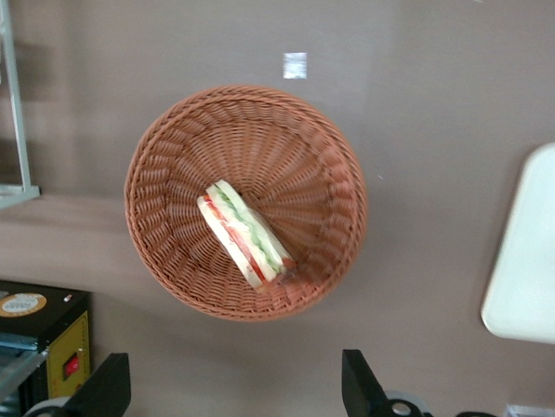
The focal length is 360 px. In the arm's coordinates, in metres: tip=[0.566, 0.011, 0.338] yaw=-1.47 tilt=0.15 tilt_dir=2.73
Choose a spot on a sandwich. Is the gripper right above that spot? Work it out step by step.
Sandwich: pixel (244, 235)
Where the gripper would land: (266, 193)
Error right in the image ~ -0.022 m
Error up in the image ~ -0.033 m
Image right, in the arm's axes = (cos(yaw), sin(yaw)) = (cos(-1.47), sin(-1.47)) = (0.101, -0.995)
Image up, in the arm's axes = (-sin(yaw), cos(yaw)) = (0.995, 0.101)
Move = error right * image right + error up * image up = -0.022 * (0.101, -0.995) + (-0.033) * (0.995, 0.101) = (-0.035, 0.019) m
Target = tip + move = (0.566, 0.011) + (-0.035, 0.019) = (0.531, 0.030) m
Length of the move = sqrt((-0.035)**2 + 0.019**2) = 0.040 m
Lined up (within 0.02 m)? 0.040 >= 0.02, so no
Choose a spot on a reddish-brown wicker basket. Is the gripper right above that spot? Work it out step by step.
Reddish-brown wicker basket: pixel (313, 153)
Where the gripper would land: (266, 193)
Error right in the image ~ 0.060 m
Error up in the image ~ 0.051 m
Image right, in the arm's axes = (cos(yaw), sin(yaw)) = (cos(-1.47), sin(-1.47)) = (0.101, -0.995)
Image up, in the arm's axes = (-sin(yaw), cos(yaw)) = (0.995, 0.101)
Move = error right * image right + error up * image up = 0.060 * (0.101, -0.995) + 0.051 * (0.995, 0.101) = (0.057, -0.055) m
Target = tip + move = (0.566, 0.011) + (0.057, -0.055) = (0.623, -0.044) m
Length of the move = sqrt(0.057**2 + (-0.055)**2) = 0.079 m
Lined up (within 0.02 m)? 0.079 >= 0.02, so no
